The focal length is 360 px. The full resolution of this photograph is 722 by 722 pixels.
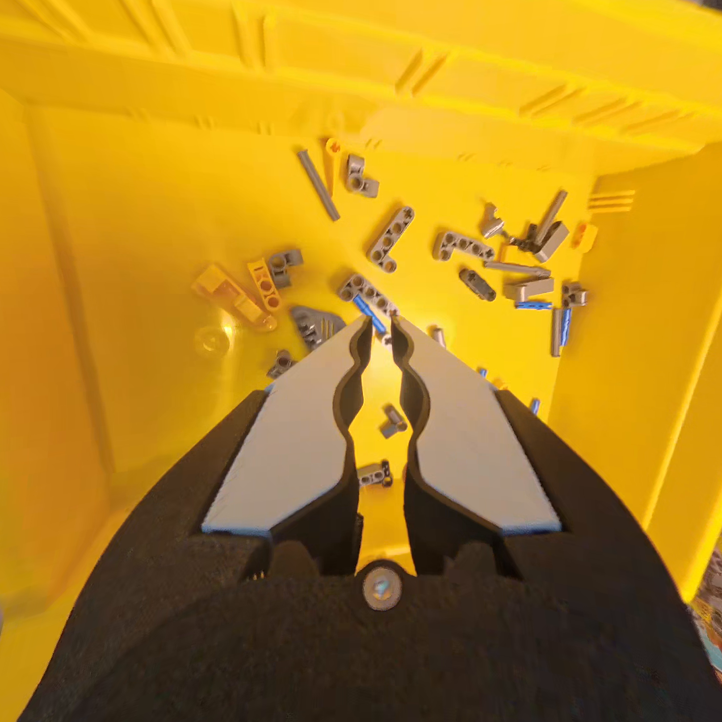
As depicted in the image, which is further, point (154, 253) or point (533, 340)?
point (533, 340)

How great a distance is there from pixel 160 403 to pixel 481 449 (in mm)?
162

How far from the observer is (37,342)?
14.6 cm

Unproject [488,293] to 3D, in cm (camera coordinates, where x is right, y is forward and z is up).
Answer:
(7.0, 19.3, 3.8)

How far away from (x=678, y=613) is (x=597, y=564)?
11 millimetres

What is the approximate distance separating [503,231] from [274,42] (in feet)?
0.440

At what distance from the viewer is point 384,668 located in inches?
1.75

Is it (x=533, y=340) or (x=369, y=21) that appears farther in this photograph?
(x=533, y=340)

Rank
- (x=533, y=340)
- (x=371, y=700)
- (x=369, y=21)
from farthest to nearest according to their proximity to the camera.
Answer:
(x=533, y=340) > (x=369, y=21) > (x=371, y=700)

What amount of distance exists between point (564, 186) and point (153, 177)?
200mm

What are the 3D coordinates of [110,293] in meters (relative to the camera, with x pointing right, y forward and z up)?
(-0.107, 0.164, 0.030)

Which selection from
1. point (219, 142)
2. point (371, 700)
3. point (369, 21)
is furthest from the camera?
point (219, 142)

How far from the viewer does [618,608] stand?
2.00 inches

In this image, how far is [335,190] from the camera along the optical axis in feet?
0.544

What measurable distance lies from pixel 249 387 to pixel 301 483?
12.5 centimetres

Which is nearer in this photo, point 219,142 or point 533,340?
point 219,142

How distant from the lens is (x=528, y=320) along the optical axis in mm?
210

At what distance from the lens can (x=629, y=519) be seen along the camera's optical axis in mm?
62

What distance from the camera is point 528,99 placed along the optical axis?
0.377 feet

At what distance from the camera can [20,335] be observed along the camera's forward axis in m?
0.138

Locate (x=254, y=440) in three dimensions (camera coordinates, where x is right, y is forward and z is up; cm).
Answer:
(-2.3, 8.2, -1.8)

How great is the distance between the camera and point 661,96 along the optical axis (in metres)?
0.106

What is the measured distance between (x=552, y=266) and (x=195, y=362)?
0.200 meters
